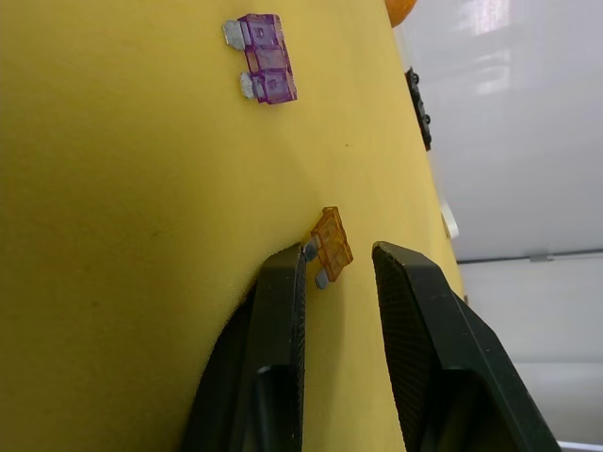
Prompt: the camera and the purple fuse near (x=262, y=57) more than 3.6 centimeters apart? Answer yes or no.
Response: yes

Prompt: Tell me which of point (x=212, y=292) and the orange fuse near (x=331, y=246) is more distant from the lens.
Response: The orange fuse near (x=331, y=246) is further away.

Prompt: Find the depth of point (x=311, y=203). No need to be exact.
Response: About 11 centimeters from the camera.

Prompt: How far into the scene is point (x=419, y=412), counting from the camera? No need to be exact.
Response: Estimated at 6 centimeters.

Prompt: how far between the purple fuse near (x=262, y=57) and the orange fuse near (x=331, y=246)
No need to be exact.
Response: roughly 5 centimeters

